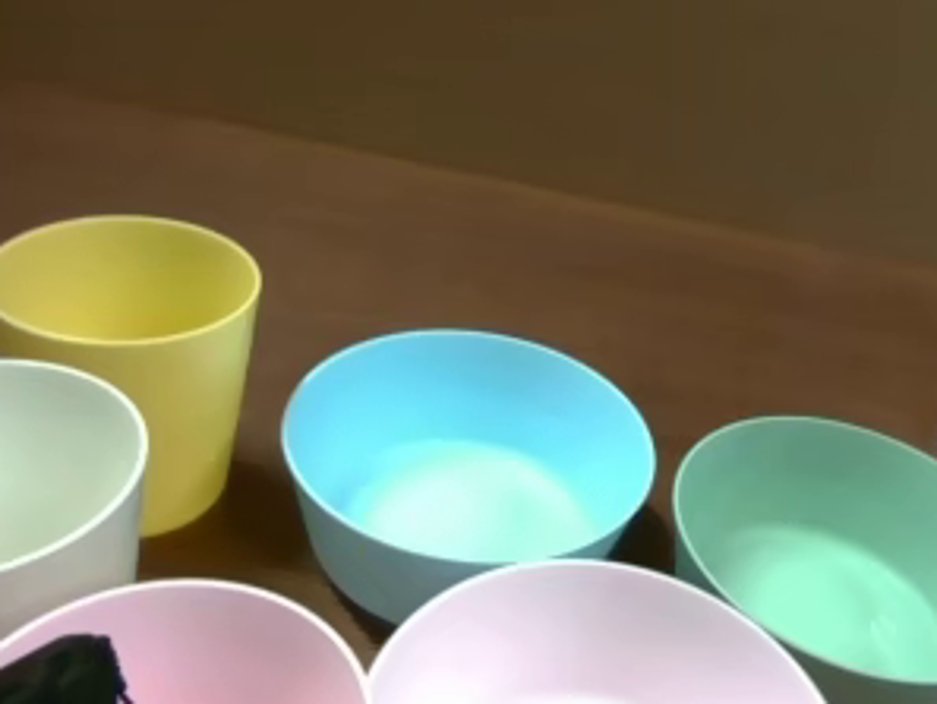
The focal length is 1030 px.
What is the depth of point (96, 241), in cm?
32.6
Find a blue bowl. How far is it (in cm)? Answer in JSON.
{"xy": [468, 446], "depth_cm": 38.8}
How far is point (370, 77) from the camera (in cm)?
60.1
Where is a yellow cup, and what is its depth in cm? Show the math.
Location: (118, 292)
Opposite edges: (57, 221), (231, 437)
Apparent size = sqrt((231 - 57)^2 + (437 - 221)^2) = 277 px
Actual size: about 8.6 cm
Distance = focal length * actual size / apparent size = 1030 * 8.6 / 277 = 32.0 cm
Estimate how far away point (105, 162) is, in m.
0.548
